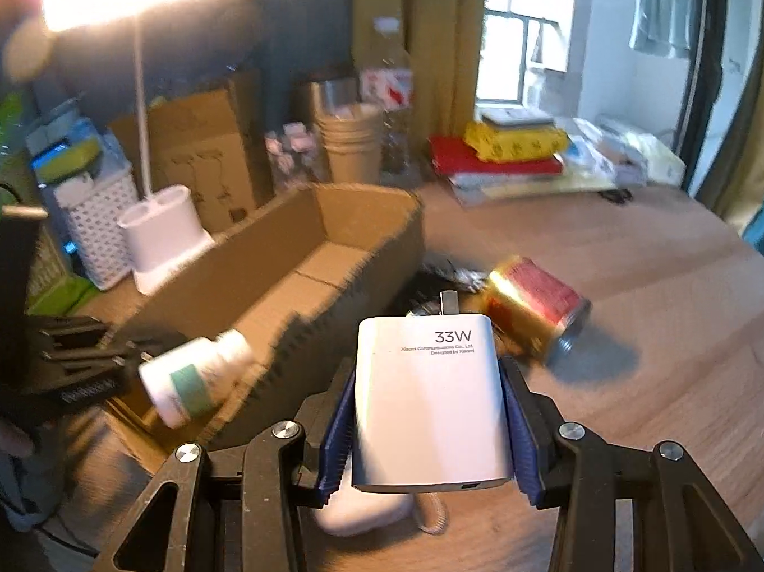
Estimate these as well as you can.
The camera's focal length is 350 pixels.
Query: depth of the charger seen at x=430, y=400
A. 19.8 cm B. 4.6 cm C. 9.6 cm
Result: C
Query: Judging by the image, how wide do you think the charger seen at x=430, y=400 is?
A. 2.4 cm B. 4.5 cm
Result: B
